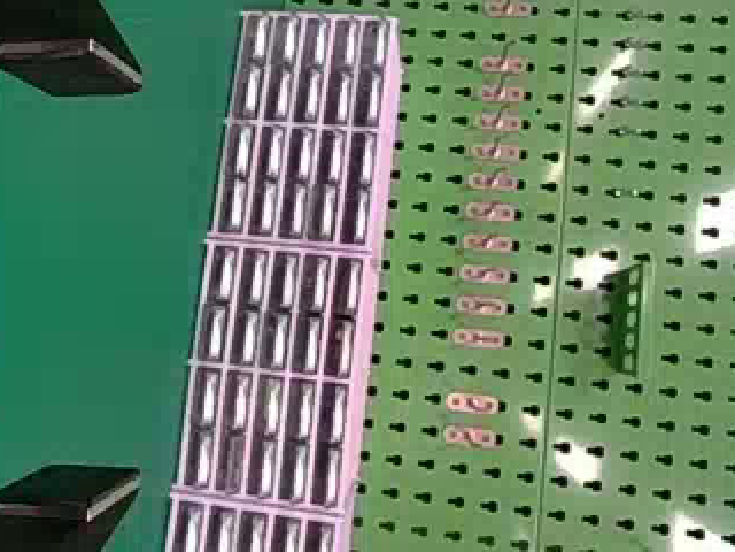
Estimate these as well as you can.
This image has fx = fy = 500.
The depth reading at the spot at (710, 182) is 27.3 inches.
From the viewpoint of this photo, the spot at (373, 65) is 26.3 inches away.
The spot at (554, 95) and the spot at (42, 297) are 27.6 inches apart.
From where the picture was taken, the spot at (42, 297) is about 15.9 inches away.
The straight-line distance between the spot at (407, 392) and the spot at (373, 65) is 18.7 inches.
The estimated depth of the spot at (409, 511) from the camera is 28.2 inches.
